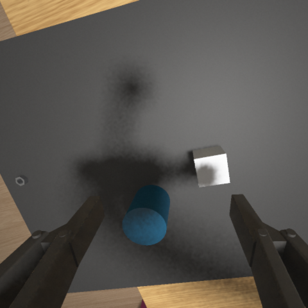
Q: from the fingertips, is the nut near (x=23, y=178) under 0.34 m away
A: Yep.
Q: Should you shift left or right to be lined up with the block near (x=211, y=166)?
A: Right.
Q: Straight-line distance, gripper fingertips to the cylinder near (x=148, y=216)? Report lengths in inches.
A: About 3.1 in.
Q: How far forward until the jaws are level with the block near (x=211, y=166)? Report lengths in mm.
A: About 73 mm.
